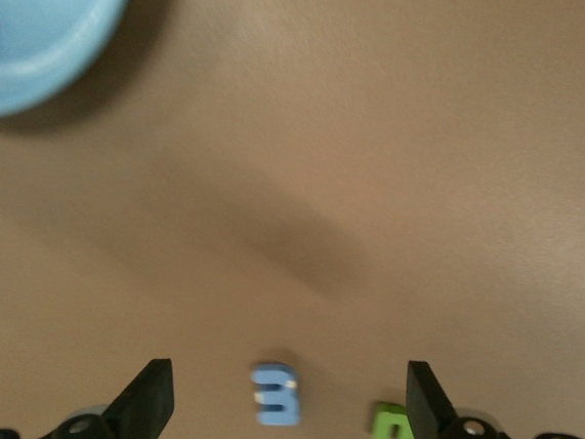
### What's your best estimate of how long the blue letter seen at (277, 394) is? (in meters) Just the number.
0.039

### Let me know whether the blue letter seen at (277, 394) exceeds 0.01 metres in width. Answer yes or no.
Yes.

### For the log: distance between the blue letter seen at (277, 394) and the green letter seen at (391, 425)? (in meters) Just the number.
0.068

